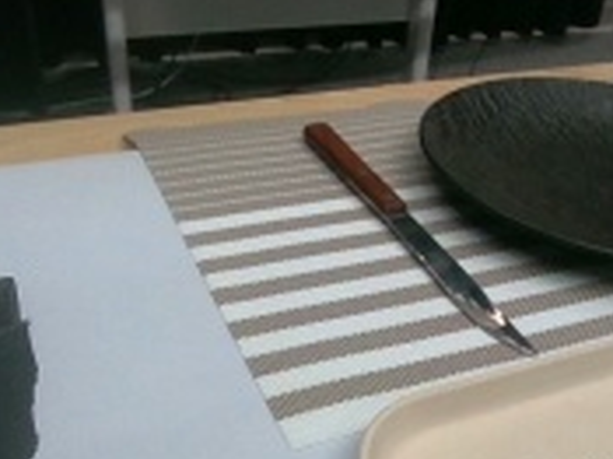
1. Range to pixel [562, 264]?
about 34.4 cm
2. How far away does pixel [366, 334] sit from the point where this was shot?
about 29.8 cm
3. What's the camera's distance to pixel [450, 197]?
about 39.2 cm
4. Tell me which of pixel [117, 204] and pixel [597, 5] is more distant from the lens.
pixel [597, 5]
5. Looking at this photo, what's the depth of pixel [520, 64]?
about 240.2 cm
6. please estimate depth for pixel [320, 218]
about 37.1 cm
